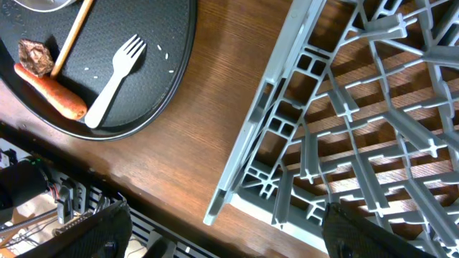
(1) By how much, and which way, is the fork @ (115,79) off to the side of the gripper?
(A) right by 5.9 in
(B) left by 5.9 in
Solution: (B)
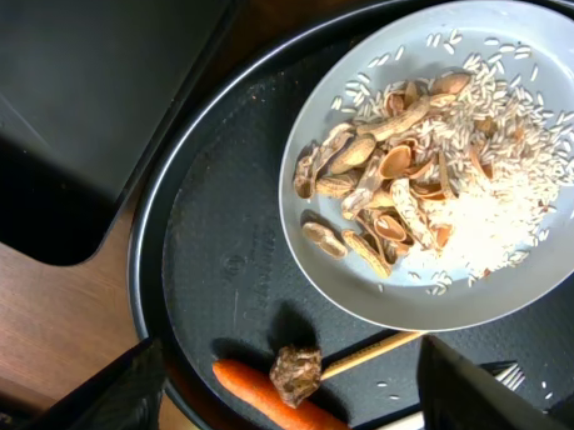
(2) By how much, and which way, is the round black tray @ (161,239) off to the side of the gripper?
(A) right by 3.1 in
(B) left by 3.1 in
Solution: (B)
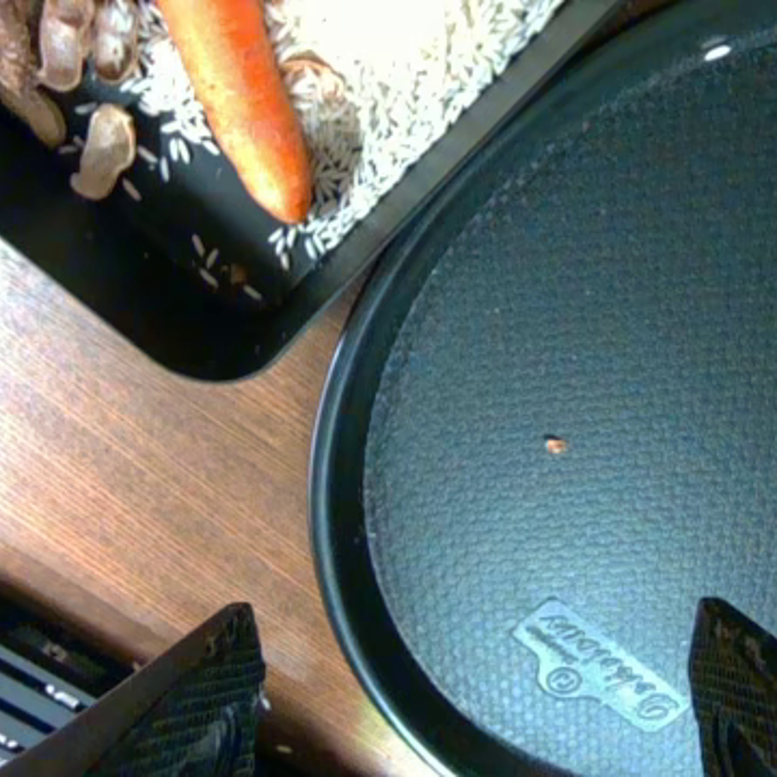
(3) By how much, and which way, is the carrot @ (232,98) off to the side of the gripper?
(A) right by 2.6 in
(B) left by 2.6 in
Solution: (B)
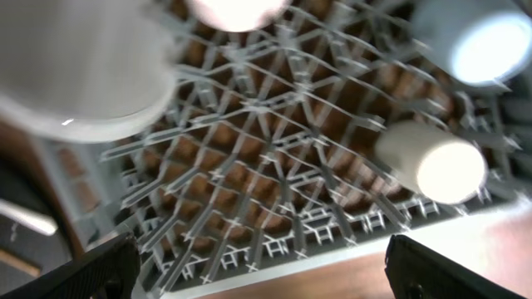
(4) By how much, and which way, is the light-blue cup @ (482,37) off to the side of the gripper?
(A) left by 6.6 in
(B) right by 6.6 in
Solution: (B)
